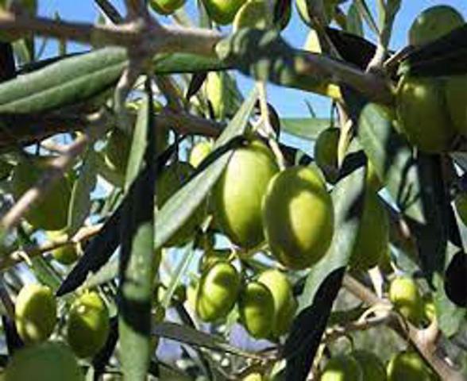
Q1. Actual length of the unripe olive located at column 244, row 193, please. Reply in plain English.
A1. The true length of the unripe olive located at column 244, row 193, not its pixel size, is 2.3 cm.

